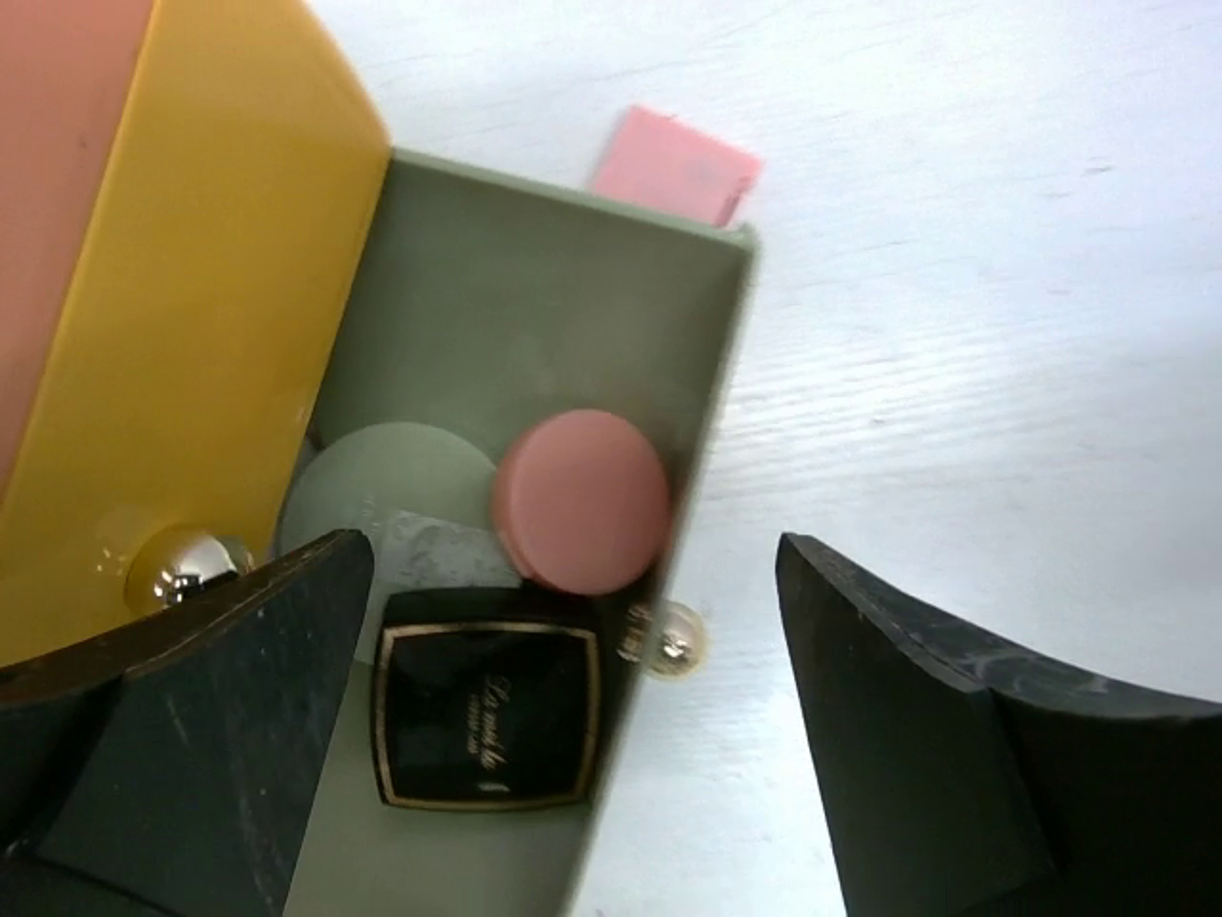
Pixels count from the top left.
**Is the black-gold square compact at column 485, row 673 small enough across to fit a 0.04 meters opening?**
No.

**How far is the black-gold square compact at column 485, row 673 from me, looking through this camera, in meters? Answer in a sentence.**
The black-gold square compact at column 485, row 673 sits 0.210 meters from the camera.

